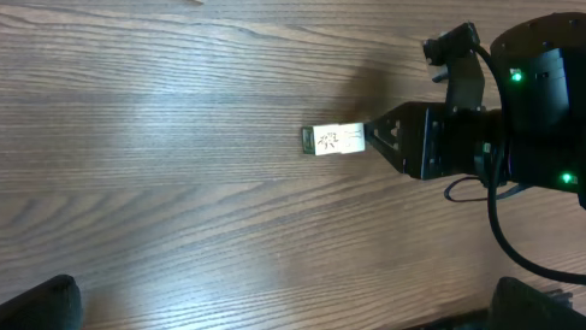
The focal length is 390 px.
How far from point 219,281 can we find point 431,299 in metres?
0.290

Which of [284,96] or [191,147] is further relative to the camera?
[284,96]

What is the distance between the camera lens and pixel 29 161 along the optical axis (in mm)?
325

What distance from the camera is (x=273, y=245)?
1.396 ft

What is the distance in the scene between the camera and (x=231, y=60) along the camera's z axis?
386 mm

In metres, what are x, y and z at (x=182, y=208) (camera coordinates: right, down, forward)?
(-0.109, 0.043, 0.382)

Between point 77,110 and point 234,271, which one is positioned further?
point 234,271

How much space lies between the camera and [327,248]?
45.3 centimetres

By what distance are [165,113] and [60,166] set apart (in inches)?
4.02

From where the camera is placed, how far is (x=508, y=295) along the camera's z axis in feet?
0.297

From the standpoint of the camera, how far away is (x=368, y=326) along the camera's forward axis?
486mm

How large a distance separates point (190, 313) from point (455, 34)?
14.36 inches

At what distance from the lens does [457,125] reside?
33.6cm

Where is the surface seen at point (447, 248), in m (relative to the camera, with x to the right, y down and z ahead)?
(0.204, 0.111, 0.526)

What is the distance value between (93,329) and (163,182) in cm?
15.1

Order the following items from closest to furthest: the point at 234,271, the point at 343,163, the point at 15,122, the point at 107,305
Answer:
1. the point at 15,122
2. the point at 107,305
3. the point at 234,271
4. the point at 343,163

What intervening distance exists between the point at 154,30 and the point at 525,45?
0.299 m

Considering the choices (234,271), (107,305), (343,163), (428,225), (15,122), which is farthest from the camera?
(428,225)

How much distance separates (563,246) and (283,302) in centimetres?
47.4

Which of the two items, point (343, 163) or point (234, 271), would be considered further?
point (343, 163)

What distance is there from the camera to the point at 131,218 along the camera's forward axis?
14.31 inches

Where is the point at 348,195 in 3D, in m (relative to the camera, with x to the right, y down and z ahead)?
(0.064, 0.036, 0.457)

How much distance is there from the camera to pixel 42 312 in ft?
0.250
